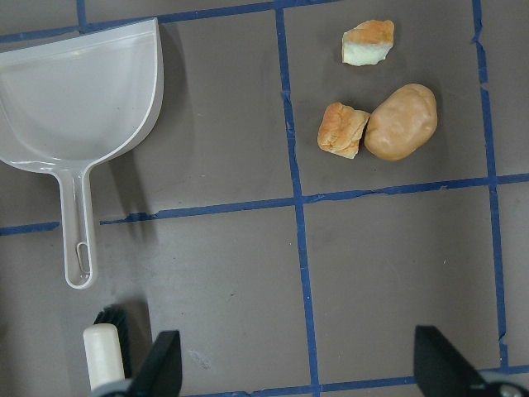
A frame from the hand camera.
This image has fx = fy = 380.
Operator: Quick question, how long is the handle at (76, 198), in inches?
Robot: Approx. 4.9in
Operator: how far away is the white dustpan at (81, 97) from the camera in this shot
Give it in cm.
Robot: Approx. 47.2cm
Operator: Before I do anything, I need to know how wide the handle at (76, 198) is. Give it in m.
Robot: Approx. 0.032m
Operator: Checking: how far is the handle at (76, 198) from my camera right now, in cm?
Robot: Approx. 41.1cm
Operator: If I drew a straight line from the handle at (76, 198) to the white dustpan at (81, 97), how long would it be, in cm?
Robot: Approx. 14.1cm
